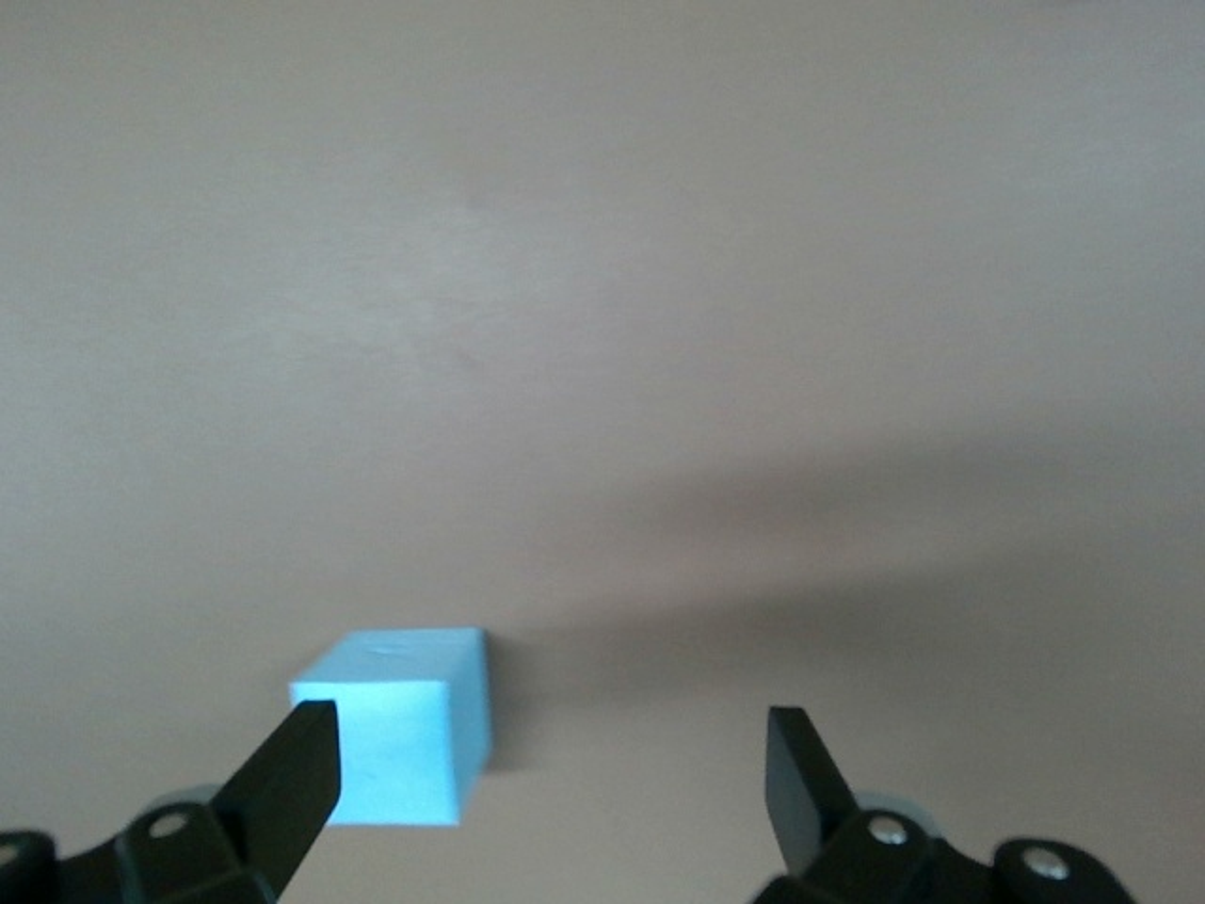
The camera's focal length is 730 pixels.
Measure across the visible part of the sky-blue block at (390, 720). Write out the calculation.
Actual size ≈ 8.1 cm
Endpoints: (387, 632), (394, 824)
Size in pixels = √((394 − 387)² + (824 − 632)²) = 192 px
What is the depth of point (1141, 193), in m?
0.299
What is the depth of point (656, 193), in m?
0.310
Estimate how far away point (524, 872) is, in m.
0.346
